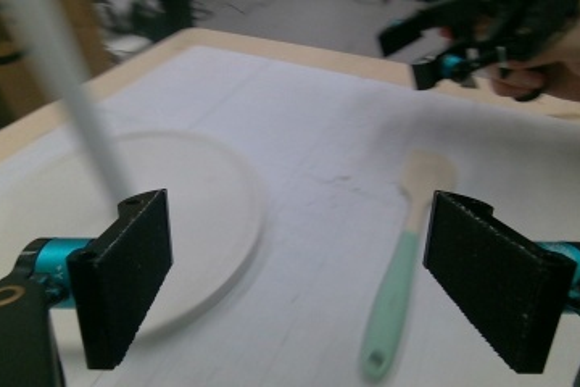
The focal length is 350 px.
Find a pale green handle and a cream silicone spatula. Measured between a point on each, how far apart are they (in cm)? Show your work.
Pale green handle: pixel (381, 336), depth ≈ 20.0 cm
Cream silicone spatula: pixel (429, 173), depth ≈ 30.2 cm
Difference across the image ≈ 12.5 cm
Depth difference = 30.2 - 20.0 = 10.2 cm
Total distance = √(difference across the image² + depth difference²) = √(12.5² + 10.2²) = 16.1 cm
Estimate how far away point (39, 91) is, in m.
1.388
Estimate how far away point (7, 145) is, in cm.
35.0
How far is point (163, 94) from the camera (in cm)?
41.9
